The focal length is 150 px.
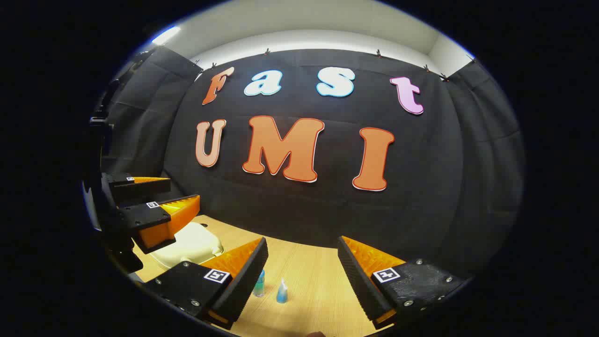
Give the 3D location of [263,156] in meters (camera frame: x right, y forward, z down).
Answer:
(-0.143, 0.633, -0.128)

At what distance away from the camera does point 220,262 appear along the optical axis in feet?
0.287

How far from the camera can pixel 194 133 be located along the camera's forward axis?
0.718m

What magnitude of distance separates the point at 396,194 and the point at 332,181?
0.280m

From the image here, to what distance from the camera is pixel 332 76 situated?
0.527m

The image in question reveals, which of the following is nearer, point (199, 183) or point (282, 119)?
point (282, 119)

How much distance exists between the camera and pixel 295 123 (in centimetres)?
57.6

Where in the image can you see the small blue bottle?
(258, 283)

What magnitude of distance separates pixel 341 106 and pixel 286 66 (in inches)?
15.44

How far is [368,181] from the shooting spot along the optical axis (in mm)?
558

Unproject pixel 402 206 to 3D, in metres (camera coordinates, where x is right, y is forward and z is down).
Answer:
(0.442, 0.542, 0.110)

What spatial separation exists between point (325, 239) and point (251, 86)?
2.985 feet

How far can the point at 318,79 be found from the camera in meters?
0.543

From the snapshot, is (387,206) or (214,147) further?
(214,147)

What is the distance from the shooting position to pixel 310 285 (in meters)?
0.419

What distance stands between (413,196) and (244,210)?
77.8 centimetres

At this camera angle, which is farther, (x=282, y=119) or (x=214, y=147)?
(x=214, y=147)

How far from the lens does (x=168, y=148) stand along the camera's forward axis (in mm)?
798
